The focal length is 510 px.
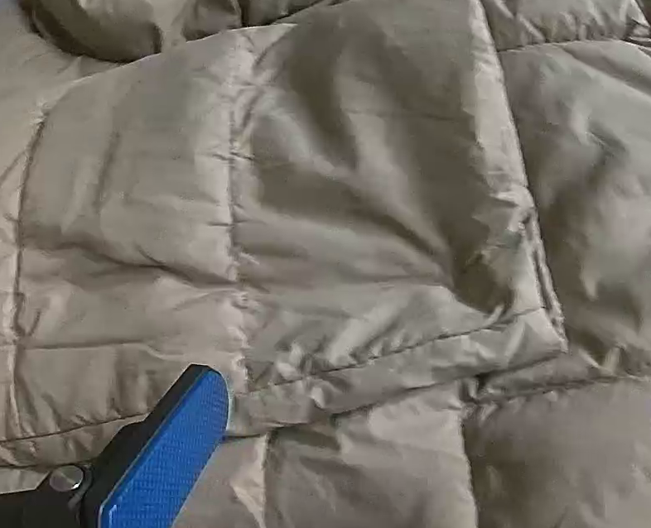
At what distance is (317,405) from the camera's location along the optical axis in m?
0.15

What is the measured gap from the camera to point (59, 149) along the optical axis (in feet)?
0.61

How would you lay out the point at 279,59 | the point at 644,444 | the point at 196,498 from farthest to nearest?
the point at 279,59 > the point at 196,498 > the point at 644,444

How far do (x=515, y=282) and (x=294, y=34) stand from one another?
117 millimetres

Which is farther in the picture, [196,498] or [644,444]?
[196,498]

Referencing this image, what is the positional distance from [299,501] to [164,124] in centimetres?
12.9

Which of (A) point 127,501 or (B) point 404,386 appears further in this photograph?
(B) point 404,386

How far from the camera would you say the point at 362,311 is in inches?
5.73

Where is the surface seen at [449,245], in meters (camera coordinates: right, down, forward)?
(0.036, -0.005, 0.145)

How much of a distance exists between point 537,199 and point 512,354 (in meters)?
0.05

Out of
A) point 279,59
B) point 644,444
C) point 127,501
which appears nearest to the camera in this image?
point 127,501

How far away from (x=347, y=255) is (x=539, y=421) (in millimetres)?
73

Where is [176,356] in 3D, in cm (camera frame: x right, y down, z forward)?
(-4.7, 2.9, 15.6)

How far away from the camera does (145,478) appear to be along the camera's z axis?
79 millimetres

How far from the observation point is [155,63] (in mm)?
186

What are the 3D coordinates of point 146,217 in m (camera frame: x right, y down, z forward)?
(-0.061, -0.014, 0.166)

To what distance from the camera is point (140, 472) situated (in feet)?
0.25

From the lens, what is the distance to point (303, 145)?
0.519 feet

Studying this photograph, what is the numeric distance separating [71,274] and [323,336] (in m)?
0.10

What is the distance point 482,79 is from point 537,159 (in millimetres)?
33

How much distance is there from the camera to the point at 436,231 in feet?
0.48

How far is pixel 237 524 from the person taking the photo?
0.457 feet
